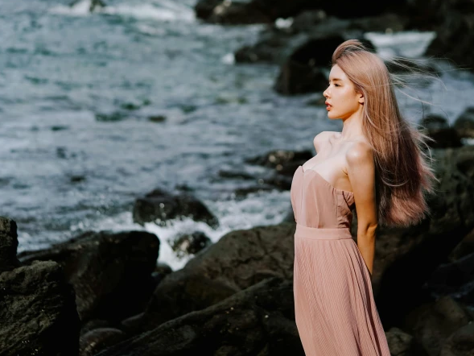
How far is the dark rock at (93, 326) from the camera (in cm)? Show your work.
Endpoints: (80, 331), (109, 322)
Actual span ~ 26.7 cm
Apparent span = sqrt((109 - 80)**2 + (331 - 322)**2) = 30 px
Focal length ~ 800 px
Depth = focal length * actual span / apparent span = 800 * 26.7 / 30 = 712.0 cm
